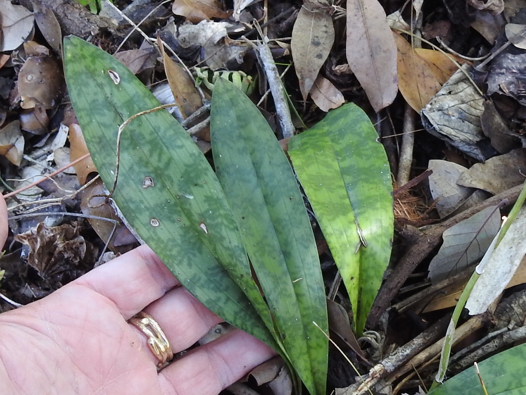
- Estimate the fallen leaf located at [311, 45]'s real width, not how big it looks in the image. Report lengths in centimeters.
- Best guess: 1.7 centimeters.
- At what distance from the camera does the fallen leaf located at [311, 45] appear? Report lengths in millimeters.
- It's roughly 220 millimeters from the lens.
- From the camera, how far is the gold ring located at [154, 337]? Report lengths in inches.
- About 7.8 inches from the camera.
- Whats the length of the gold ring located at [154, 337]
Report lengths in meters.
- Estimated 0.020 meters.
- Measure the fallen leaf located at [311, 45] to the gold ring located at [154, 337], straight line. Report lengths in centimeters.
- I'd say 12.7 centimeters.
